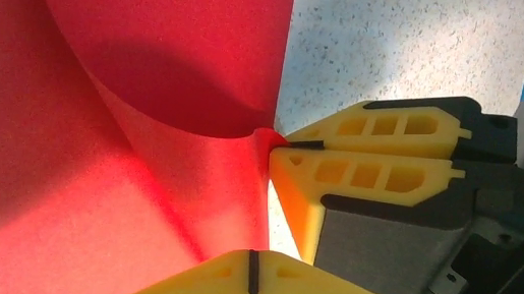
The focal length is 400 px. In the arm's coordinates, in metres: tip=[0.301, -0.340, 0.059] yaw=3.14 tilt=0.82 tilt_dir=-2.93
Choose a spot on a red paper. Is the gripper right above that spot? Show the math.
Red paper: at (128, 179)
Spot straight below the gripper: (146, 202)
Gap right in the image ≈ -0.006 m
Gap up in the image ≈ 0.010 m
Image right, in the arm's axes = (cos(yaw), sin(yaw)) = (cos(3.14), sin(3.14)) = (-1.000, 0.002)
Image up, in the arm's axes = (-sin(yaw), cos(yaw)) = (-0.002, -1.000)
Move = gap right * image right + gap up * image up = -0.006 * (-1.000, 0.002) + 0.010 * (-0.002, -1.000) = (0.006, -0.010) m
New position = tip + move = (0.301, -0.340) + (0.006, -0.010) = (0.307, -0.350) m
Distance to move = sqrt(0.006^2 + (-0.010)^2) = 0.012 m
Lined up (within 0.02 m)? 0.012 < 0.02, so yes
